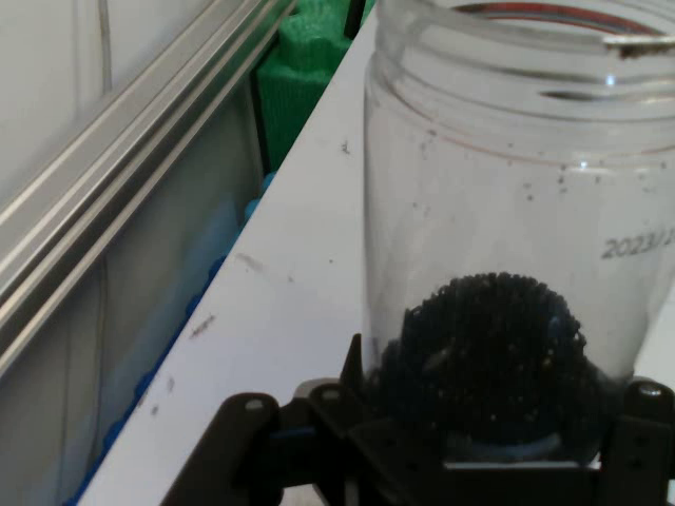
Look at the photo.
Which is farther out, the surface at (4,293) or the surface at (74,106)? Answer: The surface at (74,106)
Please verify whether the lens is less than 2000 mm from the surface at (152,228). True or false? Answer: True
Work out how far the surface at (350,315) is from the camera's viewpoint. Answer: 368 mm
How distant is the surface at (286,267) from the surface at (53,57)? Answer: 278 mm
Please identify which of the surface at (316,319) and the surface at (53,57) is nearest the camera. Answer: The surface at (316,319)
